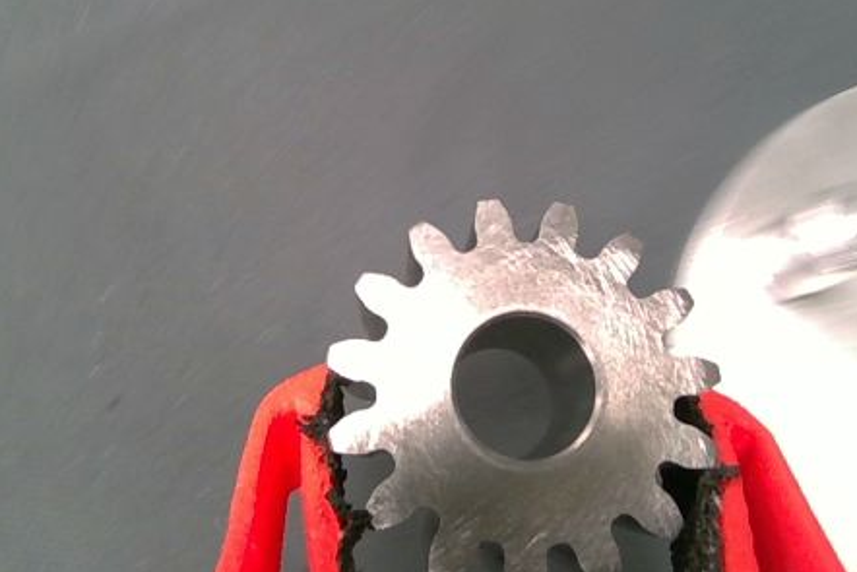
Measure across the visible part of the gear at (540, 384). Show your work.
Actual size ≈ 3.5 cm
Endpoints: (387, 526), (635, 297)
Size in pixels = √((635 - 387)² + (526 - 297)²) = 338 px
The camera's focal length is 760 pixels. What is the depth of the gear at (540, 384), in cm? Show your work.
Distance = focal length · actual size / size in pixels = 760 · 3.5 / 338 = 7.9 cm
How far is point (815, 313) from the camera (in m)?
0.141
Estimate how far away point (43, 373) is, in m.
0.141
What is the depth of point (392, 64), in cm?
16.2
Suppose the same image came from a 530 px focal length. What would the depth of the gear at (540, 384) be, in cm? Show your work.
Distance = focal length · actual size / size in pixels = 530 · 3.5 / 338 = 5.5 cm
